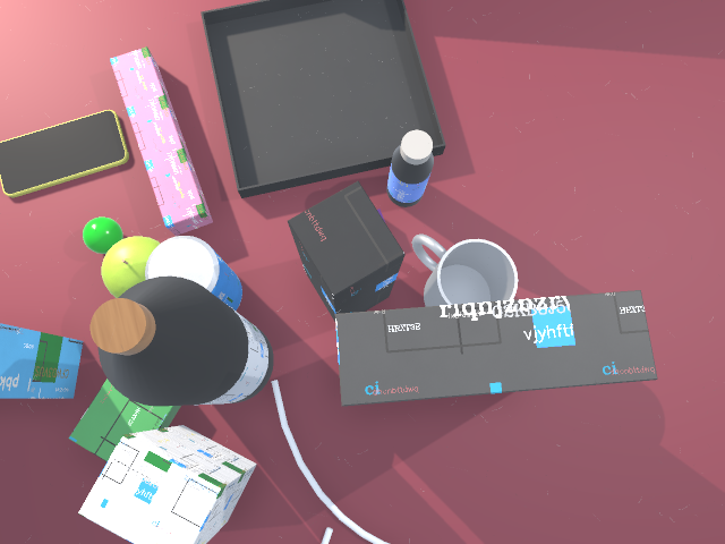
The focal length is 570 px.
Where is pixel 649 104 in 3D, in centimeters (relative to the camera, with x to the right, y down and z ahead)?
(34.6, -20.1, 69.1)

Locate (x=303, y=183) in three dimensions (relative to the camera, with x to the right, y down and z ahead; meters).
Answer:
(-0.068, -0.101, 0.654)

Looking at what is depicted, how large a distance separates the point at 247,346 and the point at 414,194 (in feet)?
0.85

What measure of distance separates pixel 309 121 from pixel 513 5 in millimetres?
299

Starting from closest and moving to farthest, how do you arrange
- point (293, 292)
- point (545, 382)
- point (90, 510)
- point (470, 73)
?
point (545, 382) → point (90, 510) → point (293, 292) → point (470, 73)

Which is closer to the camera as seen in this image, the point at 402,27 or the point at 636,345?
the point at 636,345

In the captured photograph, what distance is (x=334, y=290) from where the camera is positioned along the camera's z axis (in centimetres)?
43.6

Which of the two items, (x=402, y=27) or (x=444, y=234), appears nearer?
(x=444, y=234)

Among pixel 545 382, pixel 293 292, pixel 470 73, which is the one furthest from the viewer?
pixel 470 73

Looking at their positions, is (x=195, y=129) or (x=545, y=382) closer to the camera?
(x=545, y=382)

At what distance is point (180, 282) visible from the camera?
38.8 centimetres

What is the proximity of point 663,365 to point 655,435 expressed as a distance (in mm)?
75

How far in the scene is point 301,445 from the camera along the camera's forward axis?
598 mm

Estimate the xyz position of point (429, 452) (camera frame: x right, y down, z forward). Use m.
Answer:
(0.070, 0.189, 0.599)

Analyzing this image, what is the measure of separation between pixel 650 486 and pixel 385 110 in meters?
0.50

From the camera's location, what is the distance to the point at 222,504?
480 mm

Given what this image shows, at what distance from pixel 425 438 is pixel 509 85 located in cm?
42.4

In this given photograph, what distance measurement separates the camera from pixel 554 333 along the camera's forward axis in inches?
13.59

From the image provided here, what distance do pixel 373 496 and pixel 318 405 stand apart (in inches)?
4.26

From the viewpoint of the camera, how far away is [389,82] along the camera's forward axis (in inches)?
27.04

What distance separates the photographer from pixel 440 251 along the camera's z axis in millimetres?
556

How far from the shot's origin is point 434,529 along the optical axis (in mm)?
583

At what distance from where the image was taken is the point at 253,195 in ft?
2.15
